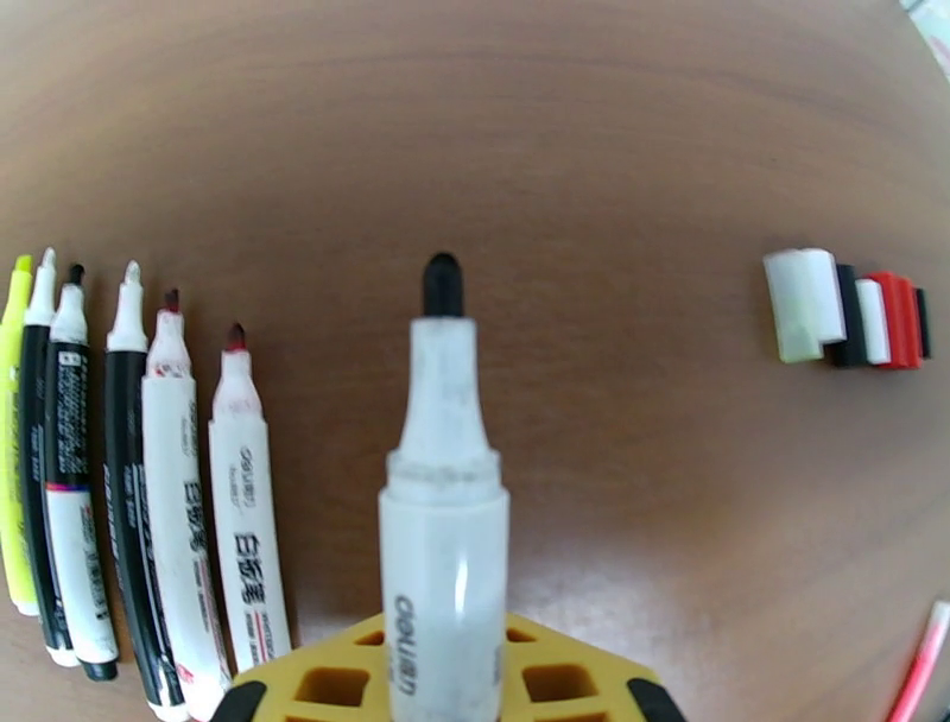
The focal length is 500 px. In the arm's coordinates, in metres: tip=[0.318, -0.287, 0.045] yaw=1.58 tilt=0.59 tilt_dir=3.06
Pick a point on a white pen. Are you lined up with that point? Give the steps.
White pen: at (170, 410)
Going straight down, the gripper lands at: (450, 571)
Offset right in the picture ≈ -0.072 m
Offset up in the picture ≈ 0.042 m
Picture right, in the arm's axes = (cos(yaw), sin(yaw)) = (cos(1.58), sin(1.58)) = (-0.009, 1.000)
Picture up, in the arm's axes = (-sin(yaw), cos(yaw)) = (-1.000, -0.009)
Move = offset right × picture right + offset up × picture up = -0.072 × (-0.009, 1.000) + 0.042 × (-1.000, -0.009) = (-0.041, -0.072) m
New position = tip + move = (0.318, -0.287) + (-0.041, -0.072) = (0.277, -0.359) m
Length of the move = √((-0.041)² + (-0.072)²) = 0.083 m
Lined up (within 0.02 m)? 0.083 ≥ 0.02, so no
